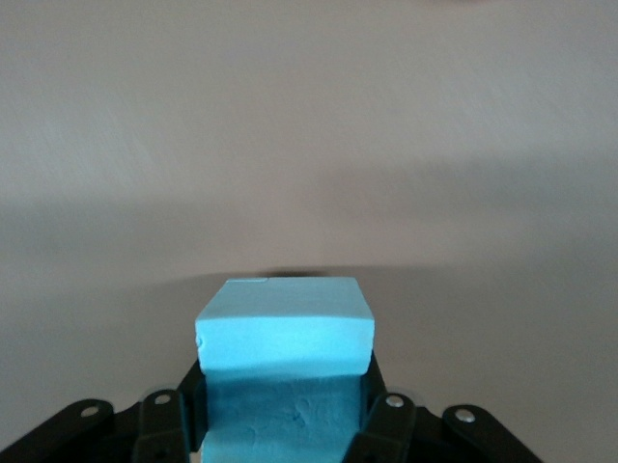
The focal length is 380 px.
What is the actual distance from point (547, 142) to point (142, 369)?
26.2 cm

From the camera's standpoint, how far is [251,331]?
0.406 ft

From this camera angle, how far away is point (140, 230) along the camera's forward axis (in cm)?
20.2

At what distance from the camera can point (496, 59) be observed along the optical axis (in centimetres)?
19.4

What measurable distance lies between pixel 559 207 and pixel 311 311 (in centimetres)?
16.6

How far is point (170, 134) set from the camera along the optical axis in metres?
0.194

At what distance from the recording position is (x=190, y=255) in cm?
20.6

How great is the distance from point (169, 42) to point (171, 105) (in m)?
0.030

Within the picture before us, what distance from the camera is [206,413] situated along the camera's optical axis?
134 millimetres

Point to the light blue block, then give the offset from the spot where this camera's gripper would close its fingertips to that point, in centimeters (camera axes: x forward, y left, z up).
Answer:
(286,329), offset (-4.0, -0.2, 3.1)

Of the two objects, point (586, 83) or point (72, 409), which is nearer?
point (72, 409)

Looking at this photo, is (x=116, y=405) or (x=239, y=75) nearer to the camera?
(x=239, y=75)

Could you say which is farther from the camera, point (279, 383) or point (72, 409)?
point (279, 383)

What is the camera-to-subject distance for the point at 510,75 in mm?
196

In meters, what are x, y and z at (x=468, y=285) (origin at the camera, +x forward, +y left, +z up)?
(0.215, -0.091, -0.029)

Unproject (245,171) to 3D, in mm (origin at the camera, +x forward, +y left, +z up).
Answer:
(199, 35, 34)

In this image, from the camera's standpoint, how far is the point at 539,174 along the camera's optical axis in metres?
0.206

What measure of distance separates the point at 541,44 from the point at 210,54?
0.563 ft
